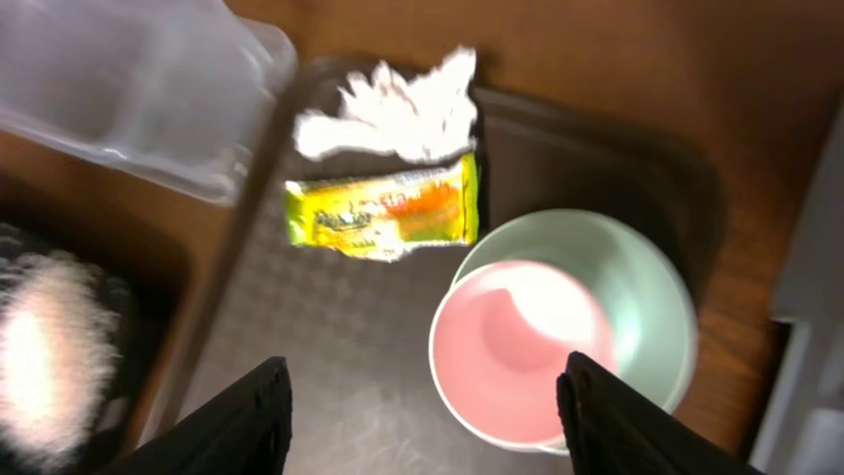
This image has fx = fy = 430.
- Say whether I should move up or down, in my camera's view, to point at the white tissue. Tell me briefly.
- Up in the wrist-cam view.
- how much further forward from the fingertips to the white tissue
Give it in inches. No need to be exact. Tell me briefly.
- Estimated 9 inches.
